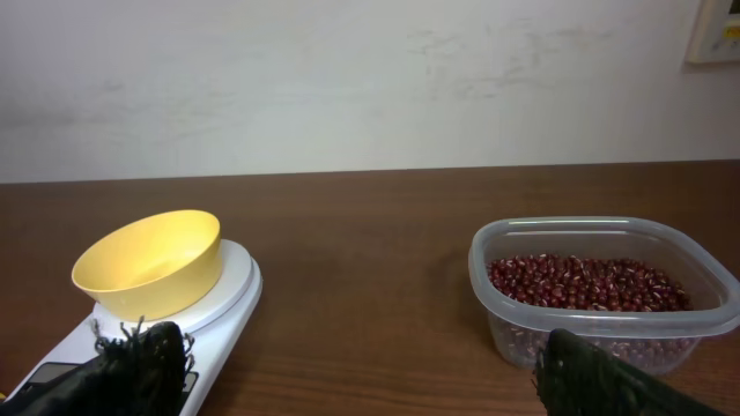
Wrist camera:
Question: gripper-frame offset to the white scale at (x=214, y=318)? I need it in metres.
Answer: left by 0.130 m; down by 0.146 m; forward by 0.176 m

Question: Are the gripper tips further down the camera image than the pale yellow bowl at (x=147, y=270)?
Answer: yes

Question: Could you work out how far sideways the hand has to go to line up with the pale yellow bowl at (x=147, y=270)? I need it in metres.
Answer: left by 0.217 m

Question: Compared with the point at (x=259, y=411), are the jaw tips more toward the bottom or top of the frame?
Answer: top

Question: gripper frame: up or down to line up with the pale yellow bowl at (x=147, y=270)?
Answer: down

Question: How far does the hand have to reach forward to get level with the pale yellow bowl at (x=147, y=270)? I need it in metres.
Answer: approximately 0.234 m

